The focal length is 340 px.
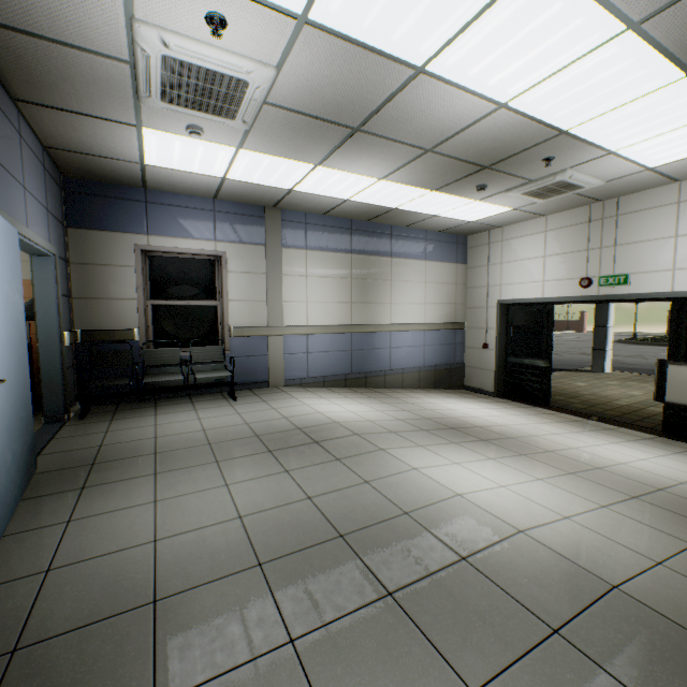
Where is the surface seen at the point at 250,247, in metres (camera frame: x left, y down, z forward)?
(1.65, -1.71, 6.11)

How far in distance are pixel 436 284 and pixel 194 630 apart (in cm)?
782

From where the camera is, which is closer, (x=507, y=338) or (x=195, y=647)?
(x=195, y=647)

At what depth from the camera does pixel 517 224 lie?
7410mm

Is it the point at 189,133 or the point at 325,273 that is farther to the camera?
the point at 325,273

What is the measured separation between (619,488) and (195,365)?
5.64 metres

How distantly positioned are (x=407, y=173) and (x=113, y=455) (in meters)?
4.85

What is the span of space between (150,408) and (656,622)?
17.9 feet

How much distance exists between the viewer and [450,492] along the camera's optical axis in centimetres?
261

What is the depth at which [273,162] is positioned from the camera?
439 cm

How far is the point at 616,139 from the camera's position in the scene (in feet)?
12.6

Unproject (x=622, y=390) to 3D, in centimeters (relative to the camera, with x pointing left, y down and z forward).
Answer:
(-703, 118, 867)

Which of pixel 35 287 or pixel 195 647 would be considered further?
pixel 35 287

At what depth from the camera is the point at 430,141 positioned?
3865 millimetres

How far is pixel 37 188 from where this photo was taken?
3.70 meters

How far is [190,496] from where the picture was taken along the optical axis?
2.57 metres

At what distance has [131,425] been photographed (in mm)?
4234

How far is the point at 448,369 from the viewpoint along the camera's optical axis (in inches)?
339

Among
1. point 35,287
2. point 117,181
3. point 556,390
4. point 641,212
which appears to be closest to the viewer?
point 35,287

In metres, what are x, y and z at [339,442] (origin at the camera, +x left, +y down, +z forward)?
(0.04, 1.05, 3.63)

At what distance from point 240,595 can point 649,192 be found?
7.46 meters

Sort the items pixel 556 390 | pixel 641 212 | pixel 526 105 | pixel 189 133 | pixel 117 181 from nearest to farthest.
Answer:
1. pixel 526 105
2. pixel 189 133
3. pixel 117 181
4. pixel 641 212
5. pixel 556 390

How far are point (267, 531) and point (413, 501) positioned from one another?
104cm
